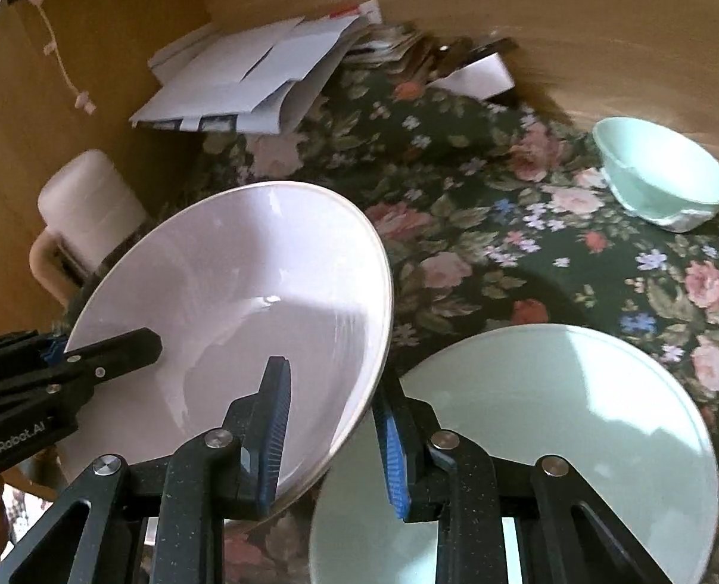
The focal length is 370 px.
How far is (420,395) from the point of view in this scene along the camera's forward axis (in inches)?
6.65

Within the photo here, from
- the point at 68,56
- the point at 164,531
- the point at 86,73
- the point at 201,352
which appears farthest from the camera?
the point at 86,73

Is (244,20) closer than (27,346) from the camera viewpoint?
No

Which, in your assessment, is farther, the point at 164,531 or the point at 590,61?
the point at 590,61

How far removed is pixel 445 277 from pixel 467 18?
0.257 metres

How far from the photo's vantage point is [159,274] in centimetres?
17.3

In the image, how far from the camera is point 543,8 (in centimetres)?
23.0

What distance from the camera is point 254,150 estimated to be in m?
0.304

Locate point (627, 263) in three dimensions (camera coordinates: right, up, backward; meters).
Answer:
(0.196, 0.019, -0.216)

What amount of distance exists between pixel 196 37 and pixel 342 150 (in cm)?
26.8

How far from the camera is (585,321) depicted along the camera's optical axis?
0.646ft

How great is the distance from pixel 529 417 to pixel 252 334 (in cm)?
14.6

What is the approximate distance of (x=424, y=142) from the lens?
27.8 cm

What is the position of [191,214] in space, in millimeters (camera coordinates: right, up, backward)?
(-86, 40, -172)

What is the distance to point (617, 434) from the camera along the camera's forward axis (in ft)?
0.463

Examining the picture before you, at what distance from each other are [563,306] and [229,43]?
15.16 inches

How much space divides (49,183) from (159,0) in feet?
0.834

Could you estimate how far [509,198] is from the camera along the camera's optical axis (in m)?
0.277

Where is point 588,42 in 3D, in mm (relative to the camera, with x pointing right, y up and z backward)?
(222, 227, -234)

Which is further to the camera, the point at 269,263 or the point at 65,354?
the point at 269,263

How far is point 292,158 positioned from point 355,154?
5.6 cm

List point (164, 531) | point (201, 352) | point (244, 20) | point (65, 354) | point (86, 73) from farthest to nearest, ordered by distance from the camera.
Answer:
1. point (244, 20)
2. point (86, 73)
3. point (201, 352)
4. point (65, 354)
5. point (164, 531)

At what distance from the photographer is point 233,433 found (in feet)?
0.268
